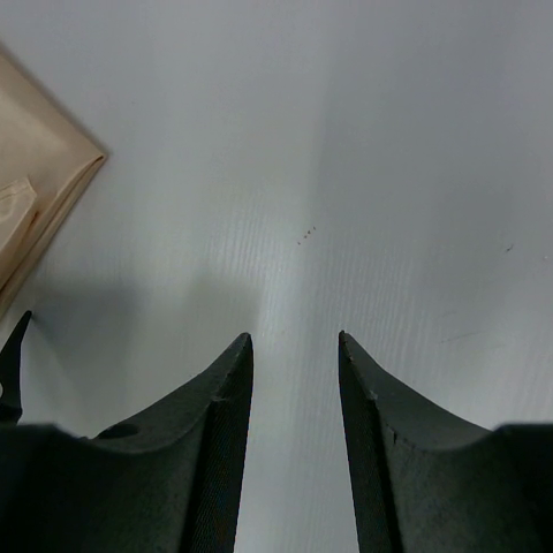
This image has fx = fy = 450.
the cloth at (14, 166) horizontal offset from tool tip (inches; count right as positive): -7.4
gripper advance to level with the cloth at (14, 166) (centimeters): 17.2
